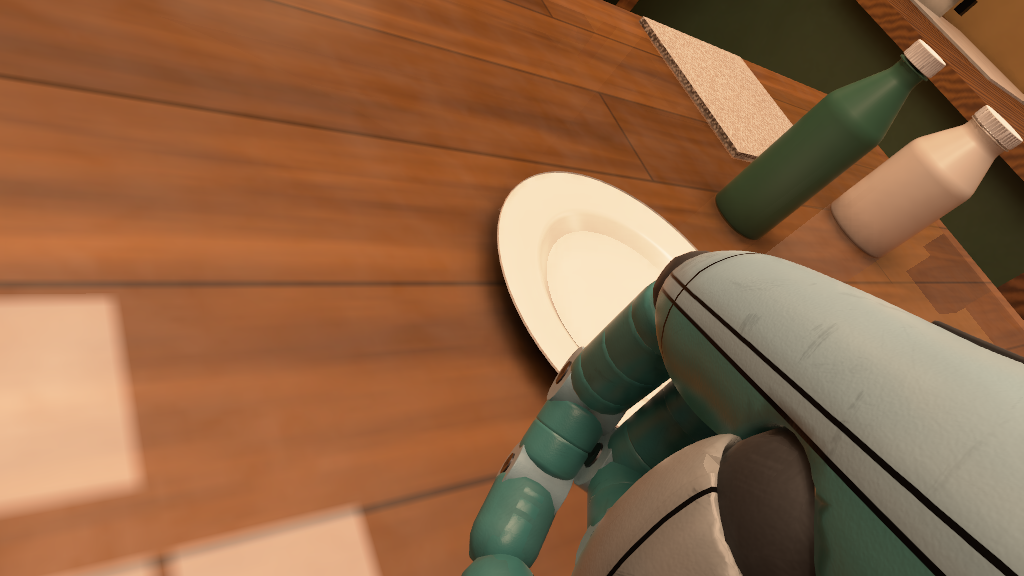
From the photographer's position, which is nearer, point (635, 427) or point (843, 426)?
point (843, 426)

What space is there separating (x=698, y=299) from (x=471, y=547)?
0.096 m

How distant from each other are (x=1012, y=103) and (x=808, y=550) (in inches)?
127.66

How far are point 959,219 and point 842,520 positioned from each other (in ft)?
7.795

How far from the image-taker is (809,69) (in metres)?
2.371

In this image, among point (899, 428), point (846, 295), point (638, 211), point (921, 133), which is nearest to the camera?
point (899, 428)

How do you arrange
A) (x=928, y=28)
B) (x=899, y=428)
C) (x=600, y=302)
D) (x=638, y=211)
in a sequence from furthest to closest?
(x=928, y=28) → (x=638, y=211) → (x=600, y=302) → (x=899, y=428)

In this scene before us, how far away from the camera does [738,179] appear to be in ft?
2.376

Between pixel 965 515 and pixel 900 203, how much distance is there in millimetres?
951

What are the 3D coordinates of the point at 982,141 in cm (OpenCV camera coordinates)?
(58.3, -18.2, 82.7)

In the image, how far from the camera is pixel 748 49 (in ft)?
8.356

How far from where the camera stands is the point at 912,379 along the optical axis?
0.076 metres

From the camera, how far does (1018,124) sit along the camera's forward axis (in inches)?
84.26

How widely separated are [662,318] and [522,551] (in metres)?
0.078

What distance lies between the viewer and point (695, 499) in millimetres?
85

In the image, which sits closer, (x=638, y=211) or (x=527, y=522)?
(x=527, y=522)

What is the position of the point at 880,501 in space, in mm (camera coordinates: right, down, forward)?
(37, 22, 68)

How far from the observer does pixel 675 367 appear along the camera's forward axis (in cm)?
12.1

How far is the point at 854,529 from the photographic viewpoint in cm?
6.9

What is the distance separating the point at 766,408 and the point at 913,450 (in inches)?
0.92

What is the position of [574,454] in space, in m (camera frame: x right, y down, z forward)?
(0.017, 0.046, 0.183)

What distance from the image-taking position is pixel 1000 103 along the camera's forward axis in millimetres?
2238

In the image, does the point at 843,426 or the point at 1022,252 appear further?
the point at 1022,252
